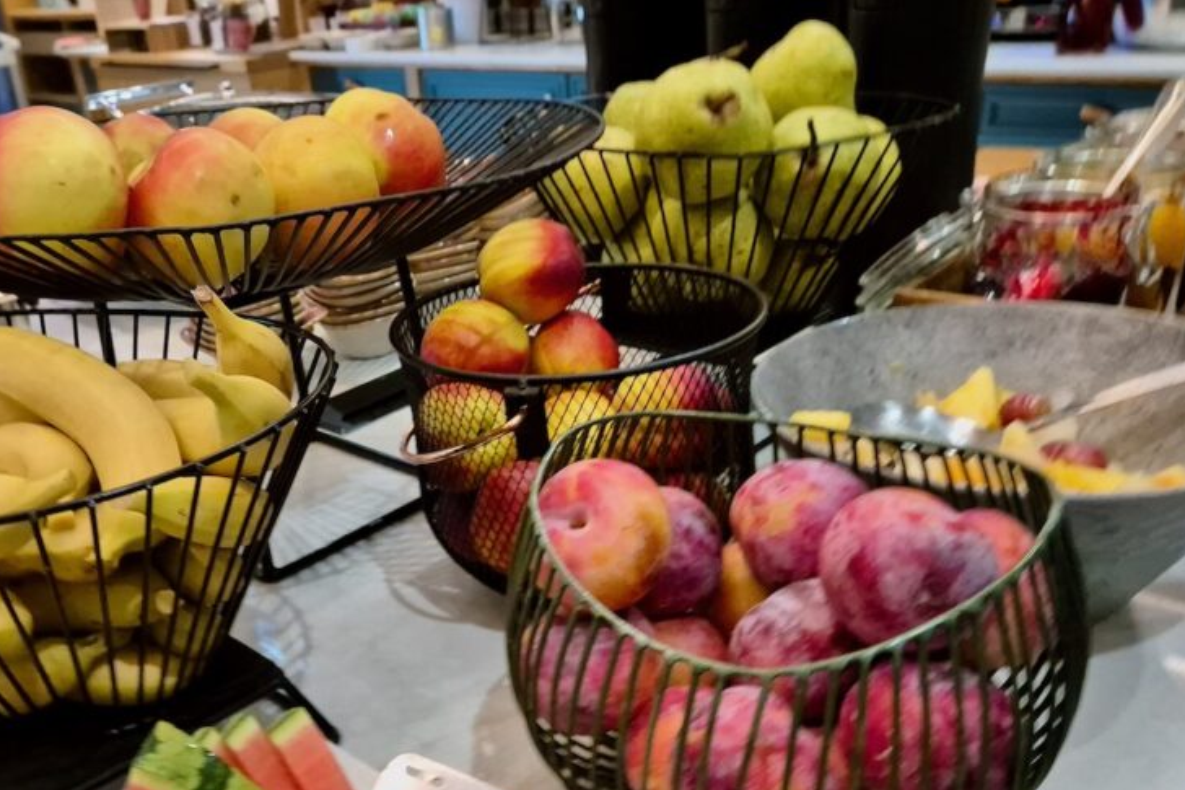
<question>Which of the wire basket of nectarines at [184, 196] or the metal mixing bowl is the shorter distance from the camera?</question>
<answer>The wire basket of nectarines.</answer>
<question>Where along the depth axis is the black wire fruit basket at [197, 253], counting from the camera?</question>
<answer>637 millimeters.</answer>
